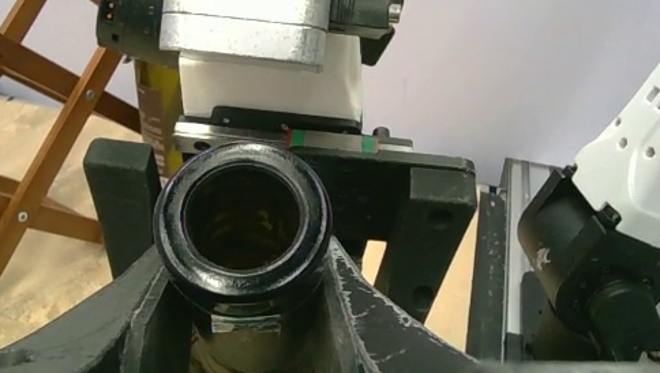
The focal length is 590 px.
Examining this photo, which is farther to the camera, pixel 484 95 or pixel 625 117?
pixel 484 95

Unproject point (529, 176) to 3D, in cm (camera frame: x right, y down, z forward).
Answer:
(21.8, -1.2, 66.6)

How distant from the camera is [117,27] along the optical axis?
245 mm

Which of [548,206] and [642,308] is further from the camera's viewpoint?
[548,206]

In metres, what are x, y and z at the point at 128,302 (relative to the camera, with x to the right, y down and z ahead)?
(-0.032, 0.018, 0.092)

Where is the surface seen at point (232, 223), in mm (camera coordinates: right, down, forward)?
(-19, 7, 112)

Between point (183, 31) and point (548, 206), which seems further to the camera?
point (548, 206)

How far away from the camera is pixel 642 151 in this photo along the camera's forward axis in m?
0.325

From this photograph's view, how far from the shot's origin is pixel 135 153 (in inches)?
7.26

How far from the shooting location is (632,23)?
576 millimetres

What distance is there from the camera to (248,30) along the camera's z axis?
0.470ft

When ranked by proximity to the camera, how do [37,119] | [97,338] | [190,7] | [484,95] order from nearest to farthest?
1. [97,338]
2. [190,7]
3. [484,95]
4. [37,119]

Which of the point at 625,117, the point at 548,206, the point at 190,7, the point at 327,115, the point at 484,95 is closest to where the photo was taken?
the point at 190,7

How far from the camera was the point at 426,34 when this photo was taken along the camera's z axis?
0.634 m

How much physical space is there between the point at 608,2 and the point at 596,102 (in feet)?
0.347

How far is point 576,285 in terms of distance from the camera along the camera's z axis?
1.153 ft

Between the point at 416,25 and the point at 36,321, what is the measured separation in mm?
463

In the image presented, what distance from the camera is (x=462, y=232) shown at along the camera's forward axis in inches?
7.58

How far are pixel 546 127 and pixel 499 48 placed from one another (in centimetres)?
10.4

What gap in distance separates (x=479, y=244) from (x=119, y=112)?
349mm

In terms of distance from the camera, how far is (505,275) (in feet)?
1.744

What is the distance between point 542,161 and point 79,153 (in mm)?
524

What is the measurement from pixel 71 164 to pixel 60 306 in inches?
8.79
